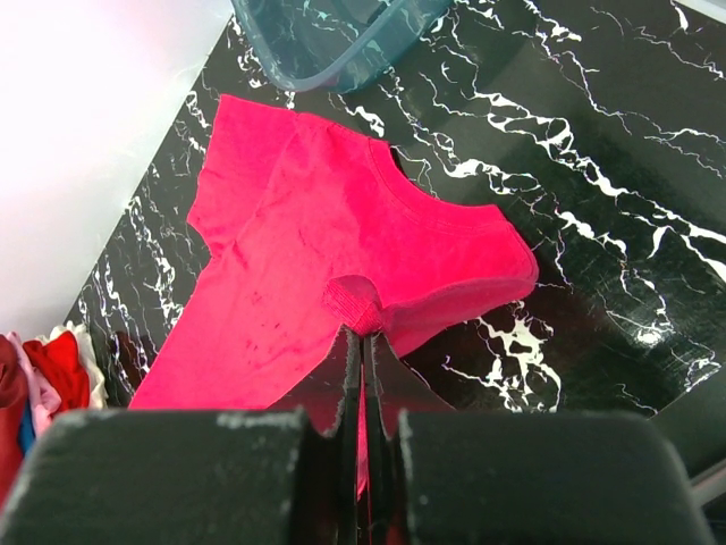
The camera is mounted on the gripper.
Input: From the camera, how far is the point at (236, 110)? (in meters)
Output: 0.600m
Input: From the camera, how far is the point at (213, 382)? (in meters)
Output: 0.565m
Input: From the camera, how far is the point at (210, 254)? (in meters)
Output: 0.603m
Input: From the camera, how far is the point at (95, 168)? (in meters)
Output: 0.695m
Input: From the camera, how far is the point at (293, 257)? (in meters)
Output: 0.499m
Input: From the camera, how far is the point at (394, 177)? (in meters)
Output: 0.429m
